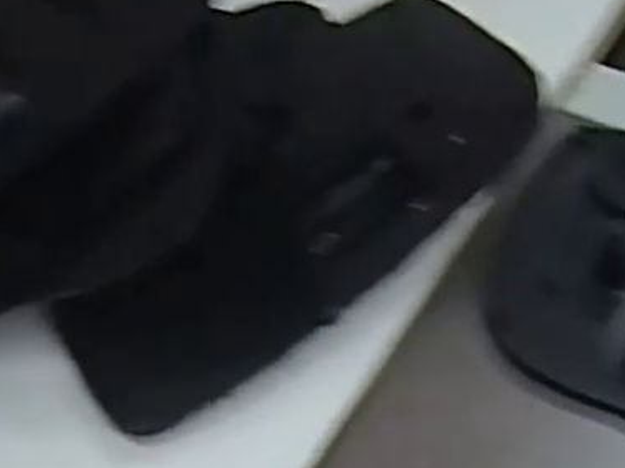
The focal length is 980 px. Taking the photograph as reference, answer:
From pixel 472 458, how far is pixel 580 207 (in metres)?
0.12

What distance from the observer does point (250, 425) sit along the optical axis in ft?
1.30

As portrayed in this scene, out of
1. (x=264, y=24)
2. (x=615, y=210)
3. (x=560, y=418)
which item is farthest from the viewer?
(x=264, y=24)

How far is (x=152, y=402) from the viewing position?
403mm

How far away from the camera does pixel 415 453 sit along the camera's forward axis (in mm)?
378

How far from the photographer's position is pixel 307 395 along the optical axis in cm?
39.5

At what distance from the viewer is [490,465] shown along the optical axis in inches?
14.58

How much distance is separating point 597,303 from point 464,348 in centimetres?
5.8

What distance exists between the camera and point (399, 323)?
0.40 m

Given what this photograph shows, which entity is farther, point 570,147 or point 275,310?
point 570,147

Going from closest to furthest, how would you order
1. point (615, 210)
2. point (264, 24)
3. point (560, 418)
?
point (560, 418) < point (615, 210) < point (264, 24)

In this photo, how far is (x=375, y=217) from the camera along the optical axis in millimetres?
420

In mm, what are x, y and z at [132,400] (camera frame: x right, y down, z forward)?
(-71, 66, 405)

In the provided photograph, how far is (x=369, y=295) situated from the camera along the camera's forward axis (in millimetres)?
405

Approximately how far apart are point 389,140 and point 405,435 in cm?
13.2

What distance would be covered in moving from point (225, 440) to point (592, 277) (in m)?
0.16

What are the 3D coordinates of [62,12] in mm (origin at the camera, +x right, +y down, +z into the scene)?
(-110, -98, 437)

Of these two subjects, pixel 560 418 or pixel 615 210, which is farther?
pixel 615 210

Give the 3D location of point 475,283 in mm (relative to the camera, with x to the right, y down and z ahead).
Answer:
(69, 21, 410)

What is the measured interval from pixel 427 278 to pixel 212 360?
0.304 ft

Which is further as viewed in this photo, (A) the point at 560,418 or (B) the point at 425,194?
(B) the point at 425,194

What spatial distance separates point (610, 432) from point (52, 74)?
0.27 metres

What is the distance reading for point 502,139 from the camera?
44.0cm
